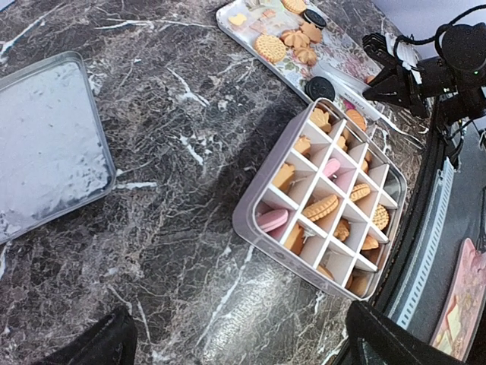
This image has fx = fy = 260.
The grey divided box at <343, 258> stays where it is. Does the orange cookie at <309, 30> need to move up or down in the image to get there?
Down
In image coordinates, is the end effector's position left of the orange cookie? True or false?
True
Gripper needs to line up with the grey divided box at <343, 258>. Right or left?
Right
